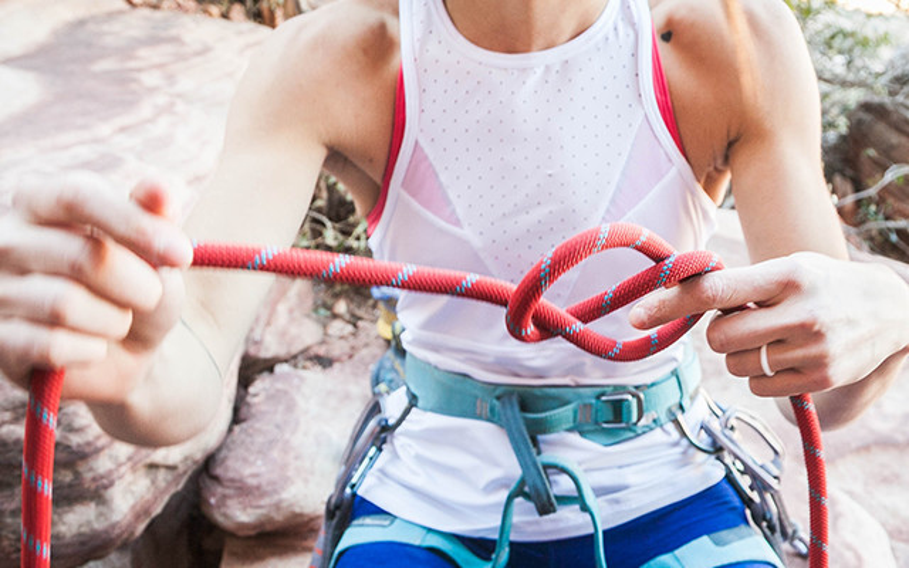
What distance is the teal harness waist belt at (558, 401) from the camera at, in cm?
around 79.2 centimetres
